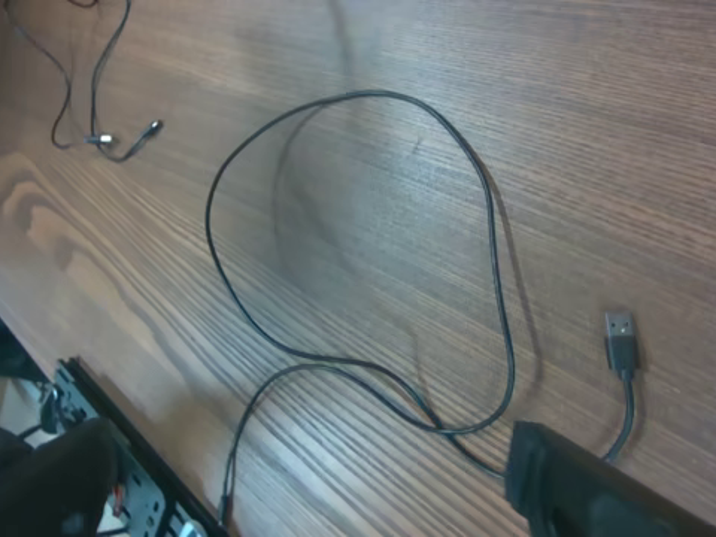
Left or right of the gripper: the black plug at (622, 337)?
right
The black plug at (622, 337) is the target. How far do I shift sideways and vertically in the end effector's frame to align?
The alignment correction needed for the black plug at (622, 337) in the gripper frame is 158 mm right and 66 mm down.
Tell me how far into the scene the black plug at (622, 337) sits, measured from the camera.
The camera is 249 mm from the black plug at (622, 337).
